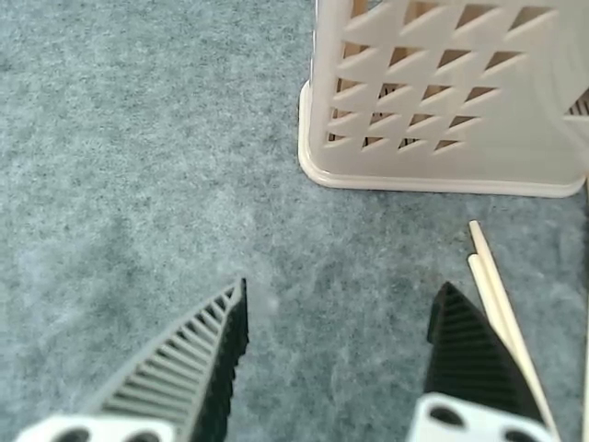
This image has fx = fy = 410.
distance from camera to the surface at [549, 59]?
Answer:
13.1 centimetres
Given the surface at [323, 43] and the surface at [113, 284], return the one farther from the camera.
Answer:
the surface at [113, 284]
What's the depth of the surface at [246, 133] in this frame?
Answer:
21.5 centimetres
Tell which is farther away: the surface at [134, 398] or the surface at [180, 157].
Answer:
the surface at [180, 157]
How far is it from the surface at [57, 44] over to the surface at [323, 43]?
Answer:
18.2 centimetres
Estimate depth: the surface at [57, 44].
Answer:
23.9 centimetres
